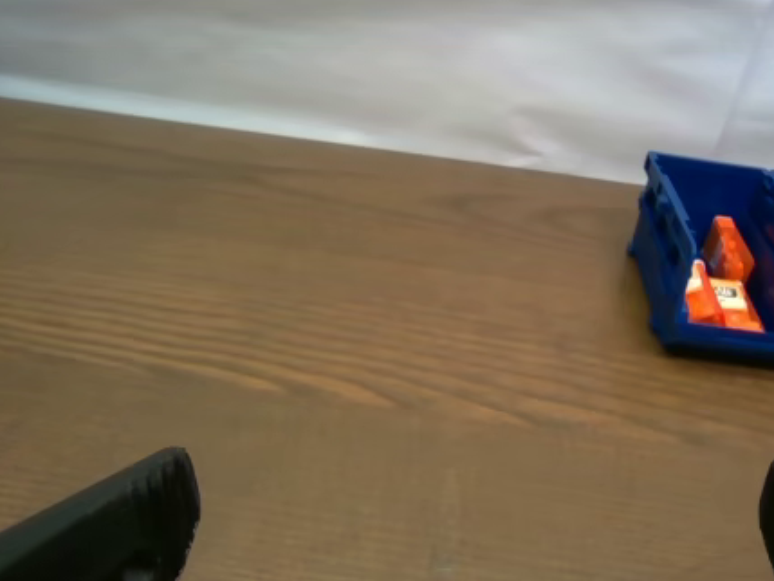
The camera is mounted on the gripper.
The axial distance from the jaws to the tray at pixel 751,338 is 247mm.
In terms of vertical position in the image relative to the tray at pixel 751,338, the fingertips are further down.
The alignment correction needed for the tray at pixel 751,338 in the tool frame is 161mm right and 124mm down.
